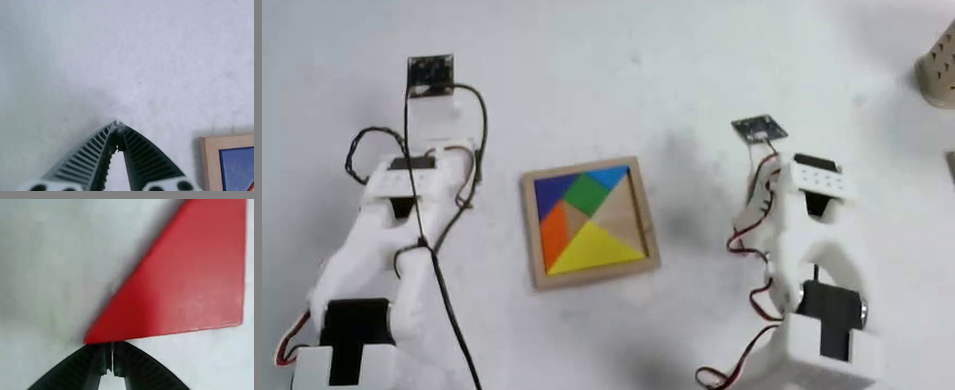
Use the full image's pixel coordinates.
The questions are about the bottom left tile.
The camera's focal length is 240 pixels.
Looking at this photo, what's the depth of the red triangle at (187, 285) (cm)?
Looks like 11.2 centimetres.
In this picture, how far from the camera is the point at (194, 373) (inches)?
Roughly 5.2 inches from the viewpoint.
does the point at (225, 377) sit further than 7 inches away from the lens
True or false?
false
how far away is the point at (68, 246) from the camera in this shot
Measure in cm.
Somewhere near 10.1 centimetres.
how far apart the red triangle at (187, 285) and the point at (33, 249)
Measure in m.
Close to 0.068 metres.
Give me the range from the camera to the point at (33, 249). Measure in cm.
About 10.1 centimetres from the camera.
